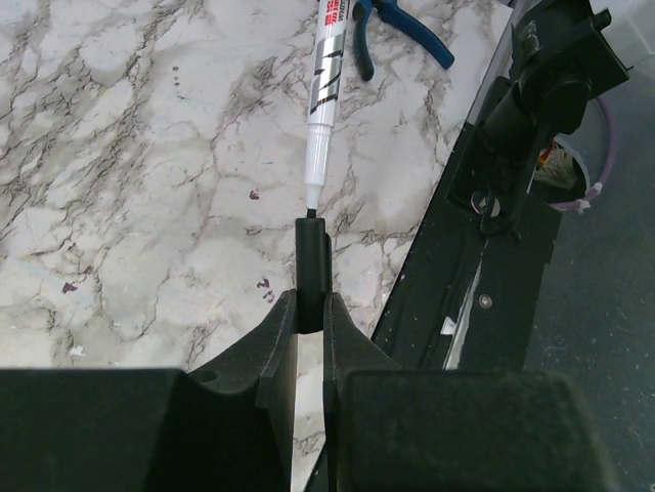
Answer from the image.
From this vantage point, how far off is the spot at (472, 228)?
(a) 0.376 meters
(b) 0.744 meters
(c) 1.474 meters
a
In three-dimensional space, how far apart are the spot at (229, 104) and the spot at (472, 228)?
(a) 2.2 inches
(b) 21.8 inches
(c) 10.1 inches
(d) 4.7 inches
c
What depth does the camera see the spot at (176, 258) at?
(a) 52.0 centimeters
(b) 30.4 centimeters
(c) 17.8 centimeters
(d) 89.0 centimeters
b
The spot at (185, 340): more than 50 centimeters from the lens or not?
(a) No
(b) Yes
a
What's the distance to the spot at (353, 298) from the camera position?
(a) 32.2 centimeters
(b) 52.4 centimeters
a
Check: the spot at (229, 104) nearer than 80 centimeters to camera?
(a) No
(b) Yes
b
